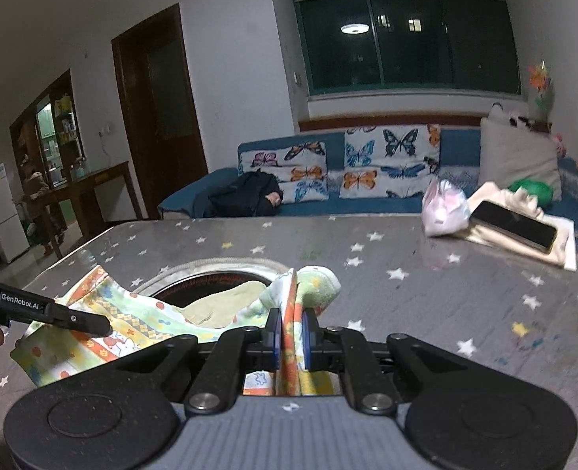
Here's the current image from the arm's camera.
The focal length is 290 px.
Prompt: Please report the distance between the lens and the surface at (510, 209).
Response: Around 0.43 m

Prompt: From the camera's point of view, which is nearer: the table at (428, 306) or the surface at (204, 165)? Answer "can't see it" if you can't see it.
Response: The table at (428, 306)

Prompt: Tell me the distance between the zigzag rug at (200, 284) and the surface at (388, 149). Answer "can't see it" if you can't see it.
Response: can't see it

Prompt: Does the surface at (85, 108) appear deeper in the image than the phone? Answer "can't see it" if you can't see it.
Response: Yes

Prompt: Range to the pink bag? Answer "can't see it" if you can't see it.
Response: Around 0.45 m

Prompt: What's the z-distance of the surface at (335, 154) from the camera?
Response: Around 1.89 m

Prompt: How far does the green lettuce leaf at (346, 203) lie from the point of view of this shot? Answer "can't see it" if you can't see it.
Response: can't see it

